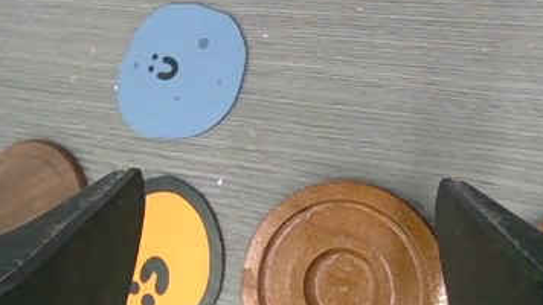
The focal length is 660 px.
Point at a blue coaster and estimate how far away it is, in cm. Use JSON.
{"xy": [186, 51], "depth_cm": 39.1}
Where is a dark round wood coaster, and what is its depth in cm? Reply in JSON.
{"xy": [34, 177], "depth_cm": 41.6}
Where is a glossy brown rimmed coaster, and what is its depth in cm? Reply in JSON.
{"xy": [343, 287], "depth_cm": 33.2}
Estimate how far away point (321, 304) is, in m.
0.337
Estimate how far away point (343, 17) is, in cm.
35.8
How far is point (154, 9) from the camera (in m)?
0.405
